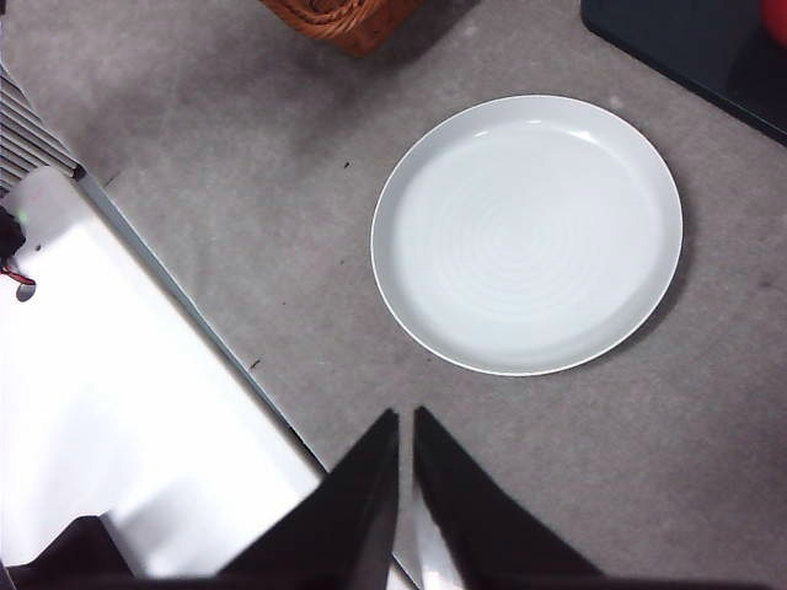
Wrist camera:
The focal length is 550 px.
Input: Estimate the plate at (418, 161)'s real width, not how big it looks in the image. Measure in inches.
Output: It measures about 7.3 inches.
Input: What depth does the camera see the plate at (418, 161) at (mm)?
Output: I'd estimate 379 millimetres.
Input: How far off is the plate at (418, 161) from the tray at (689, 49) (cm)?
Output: Roughly 18.7 centimetres in a straight line.
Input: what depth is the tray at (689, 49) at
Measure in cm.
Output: The depth is 35.8 centimetres.
